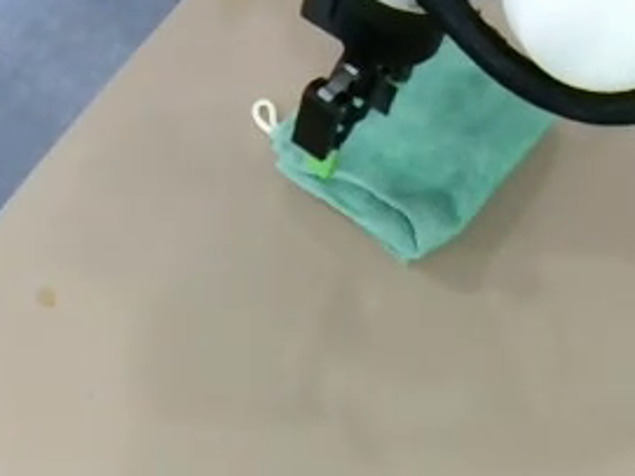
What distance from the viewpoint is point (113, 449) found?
2.263ft

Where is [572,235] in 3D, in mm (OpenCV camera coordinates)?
(204, -5, 661)

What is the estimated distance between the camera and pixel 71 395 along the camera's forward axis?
0.711 meters

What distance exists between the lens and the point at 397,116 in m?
0.714

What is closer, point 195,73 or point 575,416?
point 575,416

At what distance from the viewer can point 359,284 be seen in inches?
26.98

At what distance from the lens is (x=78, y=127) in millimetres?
784

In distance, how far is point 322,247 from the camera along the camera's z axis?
701mm

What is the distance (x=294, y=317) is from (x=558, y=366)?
216mm

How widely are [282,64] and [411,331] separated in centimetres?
26.8

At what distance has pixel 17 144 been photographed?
1.850 metres

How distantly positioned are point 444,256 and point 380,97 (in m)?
0.168

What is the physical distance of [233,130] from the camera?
0.747 meters

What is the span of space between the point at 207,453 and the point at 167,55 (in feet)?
1.214

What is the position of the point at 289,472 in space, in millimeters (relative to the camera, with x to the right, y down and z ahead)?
(-22, 185, 656)

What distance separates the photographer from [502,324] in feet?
2.144

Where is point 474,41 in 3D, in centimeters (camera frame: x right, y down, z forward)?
(8.2, -10.6, 43.9)

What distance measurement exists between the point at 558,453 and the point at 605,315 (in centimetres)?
11.4

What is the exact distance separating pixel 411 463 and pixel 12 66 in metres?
1.613
